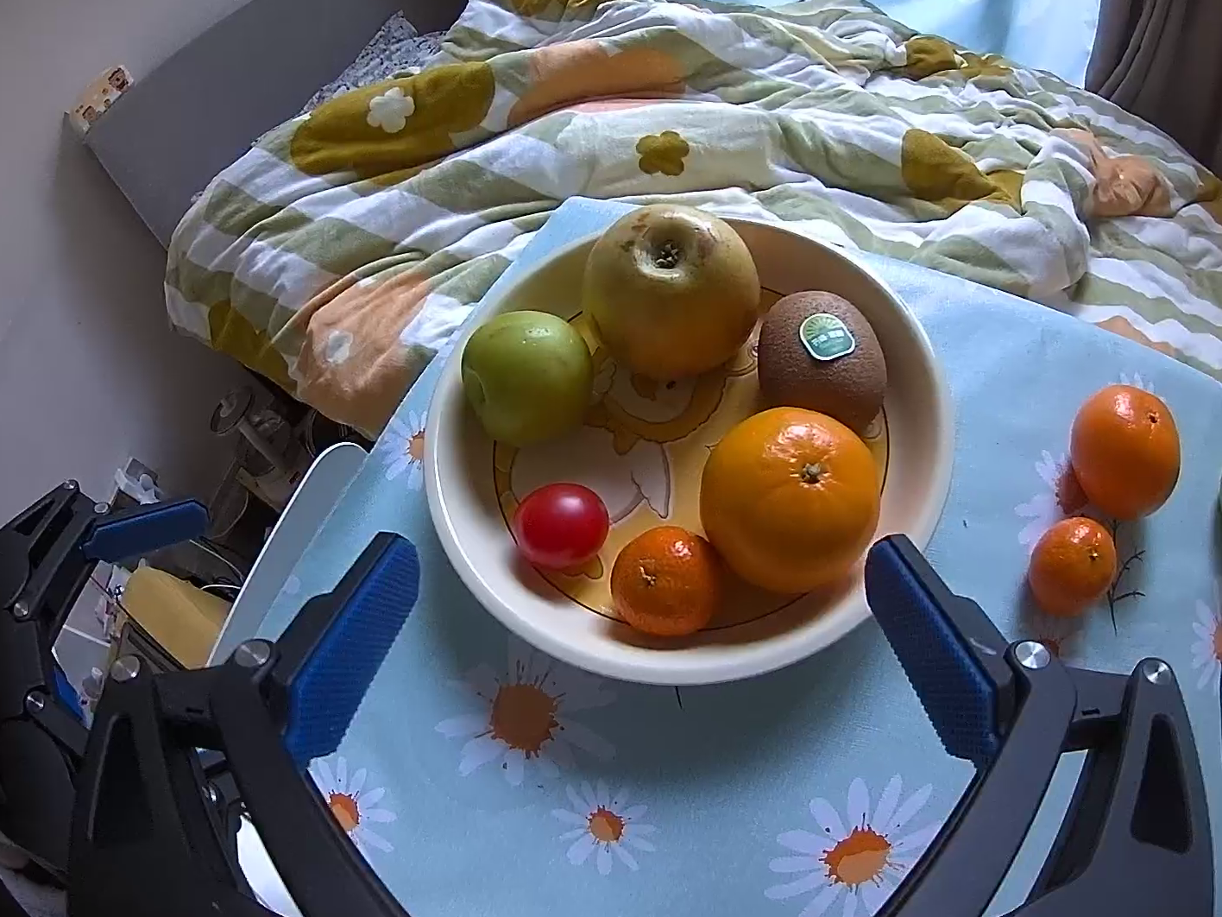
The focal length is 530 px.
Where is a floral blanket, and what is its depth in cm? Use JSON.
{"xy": [332, 258], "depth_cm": 61.9}
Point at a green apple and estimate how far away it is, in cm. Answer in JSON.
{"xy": [524, 367], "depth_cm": 18.7}
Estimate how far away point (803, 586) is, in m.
0.15
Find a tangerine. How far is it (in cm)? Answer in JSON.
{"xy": [788, 488], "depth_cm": 14.2}
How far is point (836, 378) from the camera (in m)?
0.17
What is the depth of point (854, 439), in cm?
15.4
